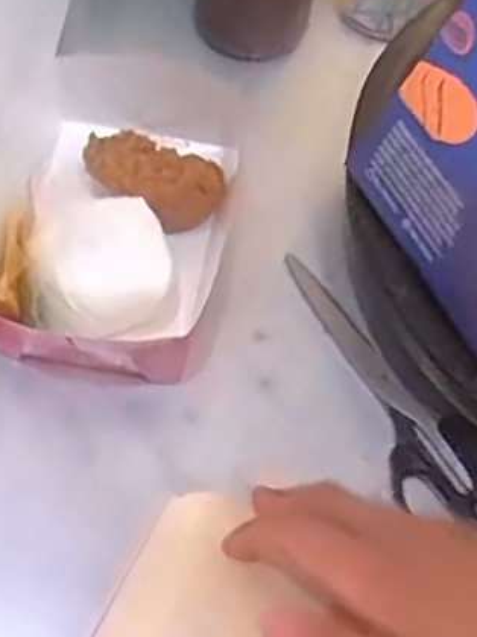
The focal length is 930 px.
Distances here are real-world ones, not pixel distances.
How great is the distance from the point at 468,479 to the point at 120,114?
310 millimetres

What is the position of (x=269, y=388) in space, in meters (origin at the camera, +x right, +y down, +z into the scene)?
(0.017, 0.039, 0.531)

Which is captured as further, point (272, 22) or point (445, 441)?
point (272, 22)

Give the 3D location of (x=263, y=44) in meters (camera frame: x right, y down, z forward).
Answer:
(0.017, -0.188, 0.627)

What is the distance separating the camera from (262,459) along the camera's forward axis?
1.675 ft

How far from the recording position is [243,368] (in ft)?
1.75

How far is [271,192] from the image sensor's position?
58.6 cm

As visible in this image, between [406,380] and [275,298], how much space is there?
8.9 cm

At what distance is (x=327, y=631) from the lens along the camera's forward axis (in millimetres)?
347

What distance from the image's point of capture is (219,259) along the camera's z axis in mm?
552

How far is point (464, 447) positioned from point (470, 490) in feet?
0.09

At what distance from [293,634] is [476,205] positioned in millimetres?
212

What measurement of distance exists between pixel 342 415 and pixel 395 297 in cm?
7.8

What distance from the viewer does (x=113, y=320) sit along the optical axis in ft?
1.65

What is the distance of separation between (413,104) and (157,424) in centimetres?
21.8

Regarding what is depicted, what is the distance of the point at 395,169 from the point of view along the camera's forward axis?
47.3 centimetres

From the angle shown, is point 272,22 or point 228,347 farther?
point 272,22

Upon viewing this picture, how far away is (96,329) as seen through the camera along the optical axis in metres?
0.50

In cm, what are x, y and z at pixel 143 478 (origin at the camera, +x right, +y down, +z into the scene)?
(-5.1, 8.4, 50.0)

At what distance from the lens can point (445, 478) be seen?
502mm
